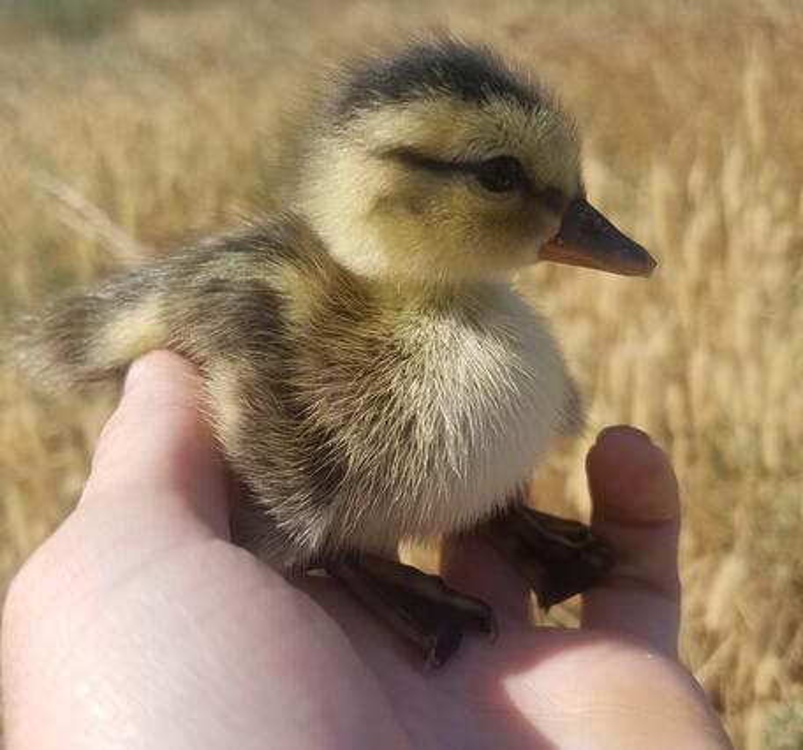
I'm wondering how far the duckling @ (383, 335) is from point (432, 518). Use mm. 30mm
Guess how far the duckling @ (383, 335) is from the lens. Use mm. 275mm
Guess how far point (522, 529) is from the lens. Use mm. 308mm
Kindly provide the distance between point (298, 145) and point (522, 529). Use mm. 78mm
How far into the scene is point (185, 361), counting from the camera? Use mm. 277mm
what depth is point (432, 518) at
Use mm. 272mm
Depth of point (298, 145) from the viewer? Use mm. 300mm
